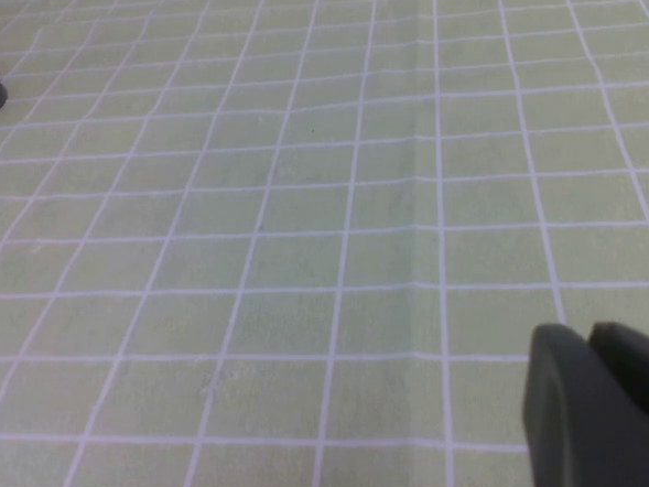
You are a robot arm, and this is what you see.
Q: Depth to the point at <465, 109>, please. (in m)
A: 0.395 m
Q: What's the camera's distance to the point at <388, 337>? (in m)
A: 0.279 m
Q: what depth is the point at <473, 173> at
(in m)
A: 0.351 m
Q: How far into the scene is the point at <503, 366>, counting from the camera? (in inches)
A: 10.2 in
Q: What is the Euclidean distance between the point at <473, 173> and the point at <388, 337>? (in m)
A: 0.117 m
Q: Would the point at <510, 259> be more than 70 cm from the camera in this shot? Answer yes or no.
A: no
